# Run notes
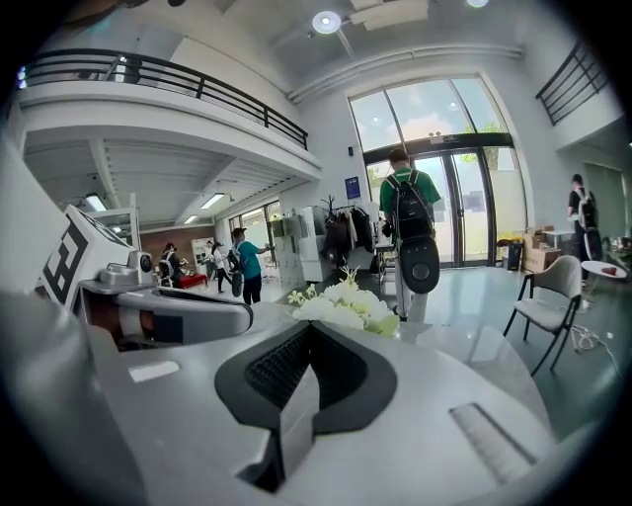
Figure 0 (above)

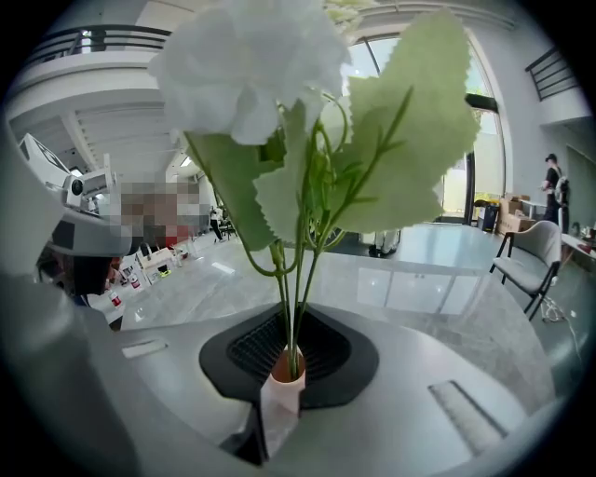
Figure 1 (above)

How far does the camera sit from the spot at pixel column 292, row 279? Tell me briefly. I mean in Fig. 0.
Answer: Maybe 12.0 ft.
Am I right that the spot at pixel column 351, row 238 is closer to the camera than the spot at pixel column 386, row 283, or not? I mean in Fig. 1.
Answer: no
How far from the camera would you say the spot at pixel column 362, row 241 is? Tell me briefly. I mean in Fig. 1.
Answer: About 7.1 ft.
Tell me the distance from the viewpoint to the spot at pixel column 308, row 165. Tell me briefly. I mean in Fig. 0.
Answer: Roughly 9.9 ft.
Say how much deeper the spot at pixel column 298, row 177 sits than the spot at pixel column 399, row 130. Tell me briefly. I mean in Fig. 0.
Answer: About 3.6 ft.
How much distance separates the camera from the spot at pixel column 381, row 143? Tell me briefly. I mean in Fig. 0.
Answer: I'd estimate 9.2 ft.
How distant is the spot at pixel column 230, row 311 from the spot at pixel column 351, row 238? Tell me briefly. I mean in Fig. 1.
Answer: My estimate is 7.7 ft.
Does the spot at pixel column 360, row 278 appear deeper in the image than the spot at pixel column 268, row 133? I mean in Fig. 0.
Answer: yes
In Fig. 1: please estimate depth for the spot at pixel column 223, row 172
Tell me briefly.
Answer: Roughly 0.3 ft from the viewpoint.
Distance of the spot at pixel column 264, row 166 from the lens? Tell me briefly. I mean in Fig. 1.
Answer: Roughly 0.3 ft.
